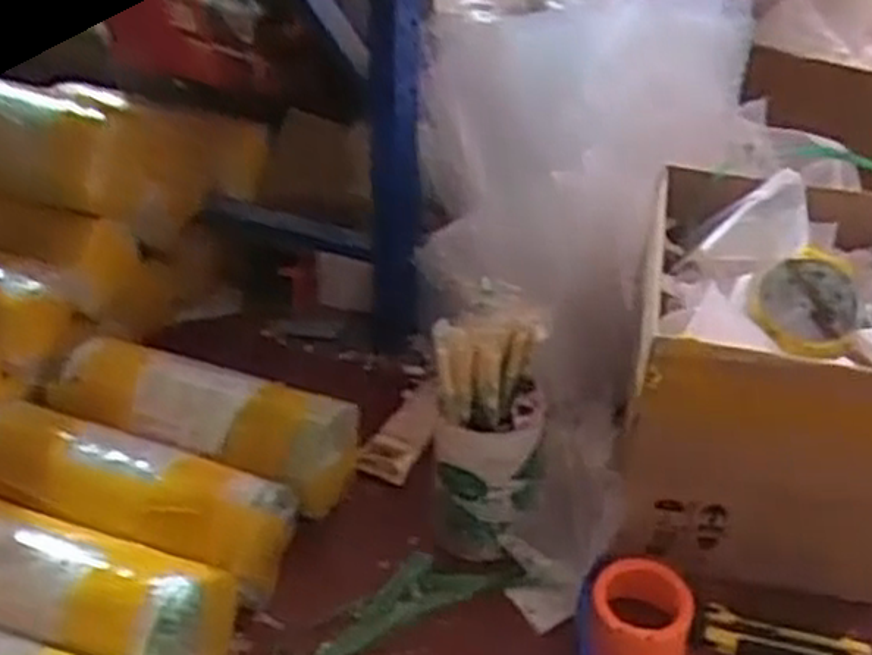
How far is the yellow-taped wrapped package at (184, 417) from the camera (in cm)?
87.0
